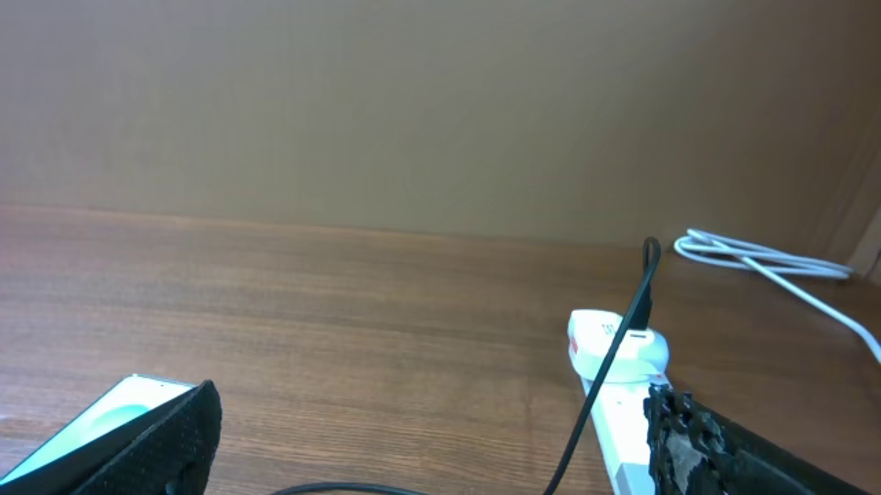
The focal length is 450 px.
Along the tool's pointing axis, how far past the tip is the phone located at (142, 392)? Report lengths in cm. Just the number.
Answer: 18.4
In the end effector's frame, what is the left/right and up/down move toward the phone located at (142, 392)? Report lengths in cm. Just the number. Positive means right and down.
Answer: -22.2, 16.7
